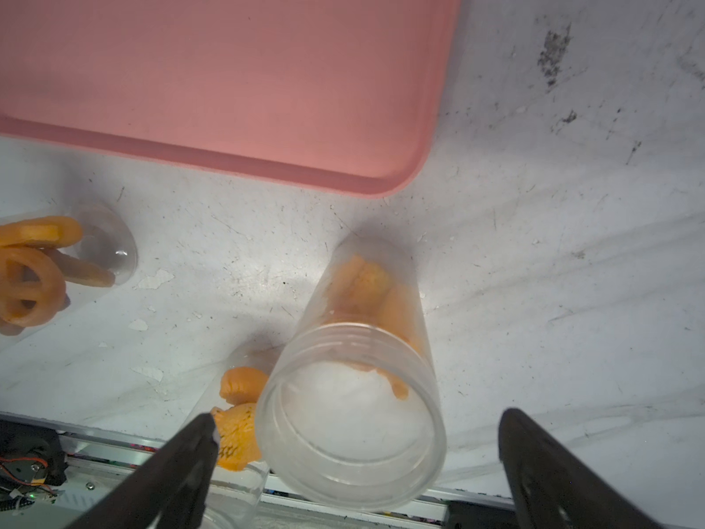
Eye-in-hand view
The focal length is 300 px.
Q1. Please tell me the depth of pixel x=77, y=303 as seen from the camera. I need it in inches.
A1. About 10.0 in

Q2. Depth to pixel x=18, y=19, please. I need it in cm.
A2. About 17.7 cm

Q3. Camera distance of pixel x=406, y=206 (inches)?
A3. About 7.6 in

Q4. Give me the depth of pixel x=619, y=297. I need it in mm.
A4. About 199 mm

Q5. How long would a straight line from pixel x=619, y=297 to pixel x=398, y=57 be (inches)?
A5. About 8.0 in

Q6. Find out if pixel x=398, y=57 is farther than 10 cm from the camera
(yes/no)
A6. Yes

